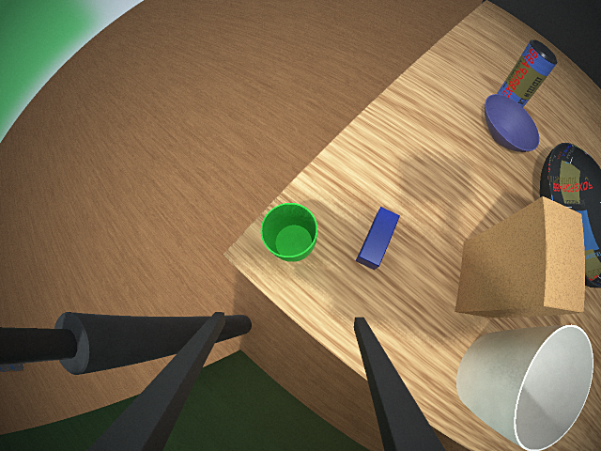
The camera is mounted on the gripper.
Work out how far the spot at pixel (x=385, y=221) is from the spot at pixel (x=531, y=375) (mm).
265 mm
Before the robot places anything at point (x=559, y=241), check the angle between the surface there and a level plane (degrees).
0 deg
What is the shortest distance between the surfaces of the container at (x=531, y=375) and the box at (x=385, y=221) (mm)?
144 mm
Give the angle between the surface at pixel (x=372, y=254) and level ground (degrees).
0 deg
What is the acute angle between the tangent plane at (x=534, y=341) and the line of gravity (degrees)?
1 deg
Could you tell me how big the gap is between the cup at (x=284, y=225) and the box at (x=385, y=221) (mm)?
44 mm
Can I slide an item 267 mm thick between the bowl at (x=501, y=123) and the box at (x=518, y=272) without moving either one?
no
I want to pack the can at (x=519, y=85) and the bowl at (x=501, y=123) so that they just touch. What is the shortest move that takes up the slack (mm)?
24 mm
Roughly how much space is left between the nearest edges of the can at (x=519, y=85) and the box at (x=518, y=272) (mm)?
262 mm
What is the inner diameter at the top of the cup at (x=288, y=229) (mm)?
49 mm
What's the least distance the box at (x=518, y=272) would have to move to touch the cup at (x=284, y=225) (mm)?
168 mm
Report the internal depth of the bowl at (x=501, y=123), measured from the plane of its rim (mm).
39 mm
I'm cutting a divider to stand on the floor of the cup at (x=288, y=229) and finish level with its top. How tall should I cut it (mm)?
48 mm
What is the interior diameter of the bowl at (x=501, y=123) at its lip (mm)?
100 mm
